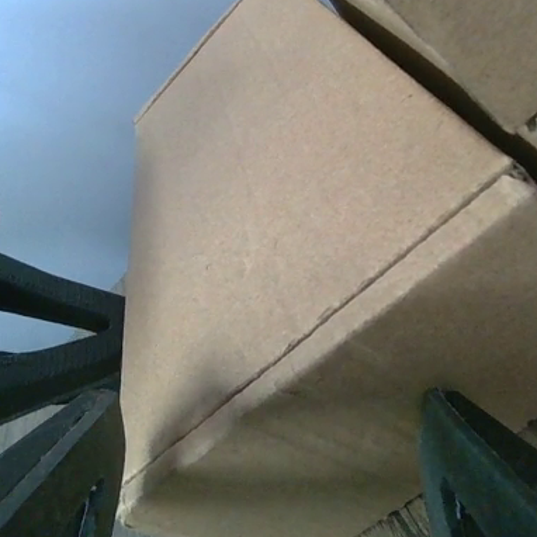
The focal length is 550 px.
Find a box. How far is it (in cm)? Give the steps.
Position in the image: (342, 255)
Edge pixels: (126, 523), (476, 134)
Size in pixels = sqrt((476 - 126)**2 + (523 - 134)**2) = 523 px
Physical size ~ 8.8 cm
Depth = focal length * physical size / size in pixels = 550 * 8.8 / 523 = 9.3 cm
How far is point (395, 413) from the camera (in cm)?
9.4
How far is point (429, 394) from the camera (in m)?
0.091
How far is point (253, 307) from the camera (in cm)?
9.8
